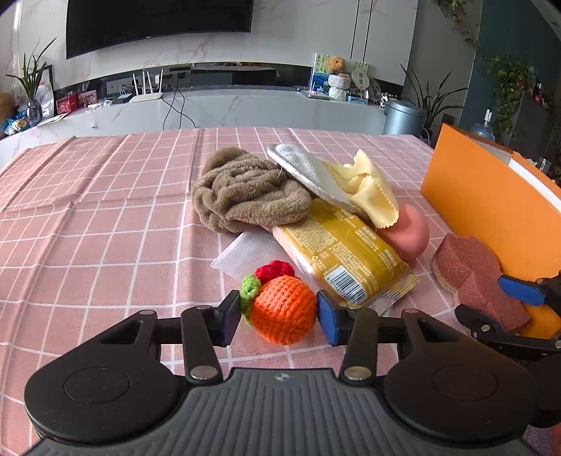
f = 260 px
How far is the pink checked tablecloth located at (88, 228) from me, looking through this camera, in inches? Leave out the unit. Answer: 9.0
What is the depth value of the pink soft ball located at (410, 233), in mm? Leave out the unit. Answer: 208
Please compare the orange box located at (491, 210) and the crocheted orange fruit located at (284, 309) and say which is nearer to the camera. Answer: crocheted orange fruit
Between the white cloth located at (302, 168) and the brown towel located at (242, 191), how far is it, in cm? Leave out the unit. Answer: 5.3
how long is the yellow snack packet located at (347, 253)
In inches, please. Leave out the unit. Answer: 3.9
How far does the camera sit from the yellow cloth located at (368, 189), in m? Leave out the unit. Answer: 0.217
